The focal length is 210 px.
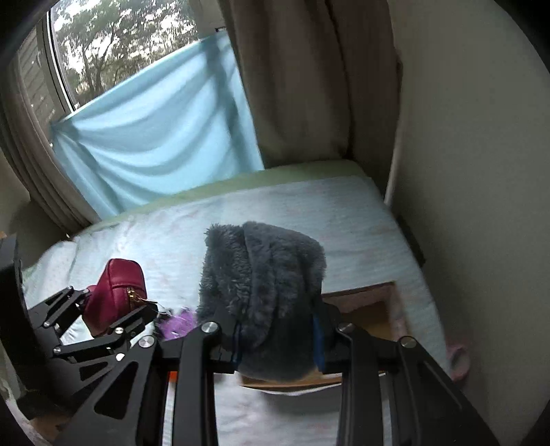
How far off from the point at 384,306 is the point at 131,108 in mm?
1257

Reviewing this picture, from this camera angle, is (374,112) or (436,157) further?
(374,112)

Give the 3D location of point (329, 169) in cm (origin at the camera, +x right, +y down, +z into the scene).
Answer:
(20.5, -25.3, 77.7)

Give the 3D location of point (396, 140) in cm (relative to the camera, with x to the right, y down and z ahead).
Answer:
(47.2, -36.7, 67.3)

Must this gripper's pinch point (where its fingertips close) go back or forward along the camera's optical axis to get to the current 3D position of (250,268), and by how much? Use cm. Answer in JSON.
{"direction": "back", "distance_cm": 3.3}

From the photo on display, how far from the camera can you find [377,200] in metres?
0.63

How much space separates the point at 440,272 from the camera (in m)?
0.54

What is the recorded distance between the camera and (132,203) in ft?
3.71

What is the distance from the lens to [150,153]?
91.3cm

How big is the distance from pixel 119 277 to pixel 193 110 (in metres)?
0.93

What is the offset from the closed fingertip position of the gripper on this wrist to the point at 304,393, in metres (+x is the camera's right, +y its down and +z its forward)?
(0.056, 0.297, 0.217)

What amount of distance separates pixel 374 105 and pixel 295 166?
0.41 metres

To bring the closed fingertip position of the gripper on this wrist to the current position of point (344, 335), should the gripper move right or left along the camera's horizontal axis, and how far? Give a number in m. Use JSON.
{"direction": "right", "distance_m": 0.025}

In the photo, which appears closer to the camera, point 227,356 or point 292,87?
point 227,356

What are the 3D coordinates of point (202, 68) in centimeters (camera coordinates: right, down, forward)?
(-31.6, -70.7, 65.0)

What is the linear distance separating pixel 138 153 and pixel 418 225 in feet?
4.43

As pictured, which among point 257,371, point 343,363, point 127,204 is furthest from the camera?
point 127,204

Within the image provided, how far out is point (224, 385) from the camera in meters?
0.38

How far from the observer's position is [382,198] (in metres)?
0.64

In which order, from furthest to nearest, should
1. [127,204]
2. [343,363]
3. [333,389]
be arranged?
1. [127,204]
2. [333,389]
3. [343,363]

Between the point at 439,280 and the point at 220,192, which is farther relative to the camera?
the point at 220,192

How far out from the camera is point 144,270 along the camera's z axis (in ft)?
2.09

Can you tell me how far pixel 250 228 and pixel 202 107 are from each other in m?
0.95

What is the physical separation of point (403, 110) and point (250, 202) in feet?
2.17

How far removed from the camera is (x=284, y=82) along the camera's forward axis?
1.875 ft

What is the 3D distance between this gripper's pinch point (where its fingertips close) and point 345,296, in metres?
0.30

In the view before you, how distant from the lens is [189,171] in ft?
3.39
